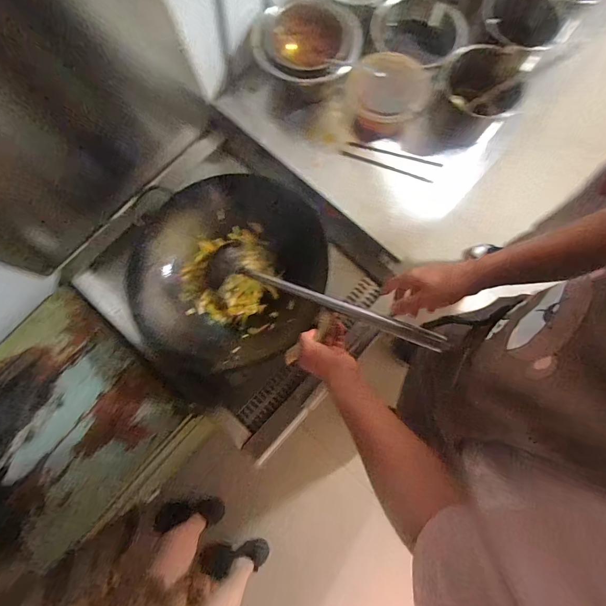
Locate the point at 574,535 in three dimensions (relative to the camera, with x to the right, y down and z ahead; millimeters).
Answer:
(163, 139, 197)

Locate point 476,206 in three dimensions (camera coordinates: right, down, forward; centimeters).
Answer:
(100.9, -55.9, 189.6)

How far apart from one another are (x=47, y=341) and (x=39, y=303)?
9.4 cm

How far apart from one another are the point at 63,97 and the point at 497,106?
3.582 feet

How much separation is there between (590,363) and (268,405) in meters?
0.673

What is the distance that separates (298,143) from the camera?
82.6 cm

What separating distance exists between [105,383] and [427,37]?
1142 mm

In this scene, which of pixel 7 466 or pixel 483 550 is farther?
pixel 7 466

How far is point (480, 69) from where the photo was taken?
0.727 m

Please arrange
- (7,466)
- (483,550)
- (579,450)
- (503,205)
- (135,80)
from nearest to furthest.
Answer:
(579,450), (483,550), (7,466), (135,80), (503,205)

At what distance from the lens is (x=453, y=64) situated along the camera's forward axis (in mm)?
727

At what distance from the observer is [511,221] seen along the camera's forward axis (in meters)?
1.925

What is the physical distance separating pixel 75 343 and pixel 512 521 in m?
0.925

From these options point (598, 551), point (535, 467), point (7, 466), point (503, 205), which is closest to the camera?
point (598, 551)

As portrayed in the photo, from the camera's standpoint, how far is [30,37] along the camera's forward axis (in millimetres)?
821

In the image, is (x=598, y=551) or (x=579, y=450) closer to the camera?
(x=598, y=551)

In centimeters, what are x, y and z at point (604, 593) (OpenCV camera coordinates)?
(16.0, 15.4, 17.4)

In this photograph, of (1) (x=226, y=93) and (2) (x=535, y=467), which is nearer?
(2) (x=535, y=467)

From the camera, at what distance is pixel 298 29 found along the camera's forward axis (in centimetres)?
73.6

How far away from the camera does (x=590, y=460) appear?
0.201 metres

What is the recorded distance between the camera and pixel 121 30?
843 mm

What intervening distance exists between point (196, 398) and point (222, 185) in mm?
495

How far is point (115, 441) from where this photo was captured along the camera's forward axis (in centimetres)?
80.5
